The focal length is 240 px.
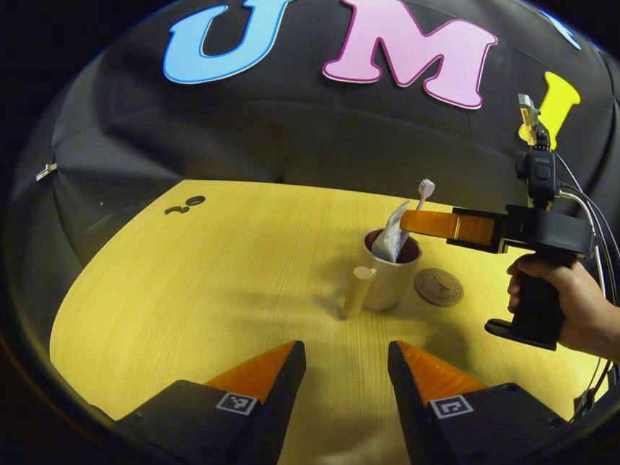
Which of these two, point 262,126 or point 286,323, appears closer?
point 286,323

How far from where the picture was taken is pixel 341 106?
0.419 metres

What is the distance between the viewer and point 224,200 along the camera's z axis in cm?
53.2

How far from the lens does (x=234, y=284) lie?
326 mm

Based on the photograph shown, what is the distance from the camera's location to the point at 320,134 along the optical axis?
480 millimetres

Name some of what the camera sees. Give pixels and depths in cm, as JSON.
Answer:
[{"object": "cup", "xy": [388, 277], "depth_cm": 25.0}, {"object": "desktop", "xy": [179, 295], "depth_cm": 29.9}]

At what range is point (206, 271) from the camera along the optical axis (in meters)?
0.344

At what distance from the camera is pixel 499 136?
37.4 cm

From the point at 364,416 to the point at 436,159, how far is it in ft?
1.918

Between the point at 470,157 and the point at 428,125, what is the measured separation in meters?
0.151

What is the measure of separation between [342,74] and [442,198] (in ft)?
1.462

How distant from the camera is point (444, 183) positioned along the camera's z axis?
0.518m

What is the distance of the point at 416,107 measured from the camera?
38.8cm

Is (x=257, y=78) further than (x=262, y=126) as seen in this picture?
No

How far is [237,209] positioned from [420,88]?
0.493m

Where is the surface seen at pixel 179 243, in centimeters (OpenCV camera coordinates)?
(-25.5, 2.0, 39.7)

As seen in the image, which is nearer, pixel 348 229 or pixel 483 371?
pixel 483 371

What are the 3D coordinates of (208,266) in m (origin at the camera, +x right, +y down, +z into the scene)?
(-0.168, 0.060, 0.352)
